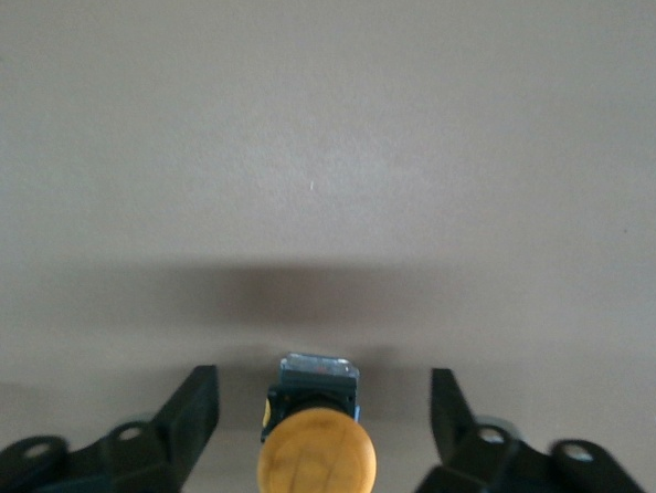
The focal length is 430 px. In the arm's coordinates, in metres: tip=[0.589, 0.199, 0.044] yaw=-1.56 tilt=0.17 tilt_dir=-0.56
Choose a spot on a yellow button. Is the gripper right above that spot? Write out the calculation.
Yellow button: pixel (317, 455)
Spot straight below the gripper: (326, 368)
Gap right in the picture ≈ -0.004 m
Gap up in the picture ≈ -0.015 m
Picture right, in the arm's axes = (cos(yaw), sin(yaw)) = (cos(-1.56), sin(-1.56)) = (0.011, -1.000)
Picture up, in the arm's axes = (-sin(yaw), cos(yaw)) = (1.000, 0.011)
Move = gap right * picture right + gap up * picture up = -0.004 * (0.011, -1.000) + (-0.015) * (1.000, 0.011) = (-0.015, 0.004) m
Target = tip + move = (0.589, 0.199) + (-0.015, 0.004) = (0.574, 0.203) m
Distance to move = sqrt((-0.015)^2 + 0.004^2) = 0.016 m
Lined up (within 0.02 m)? 0.016 < 0.02, so yes
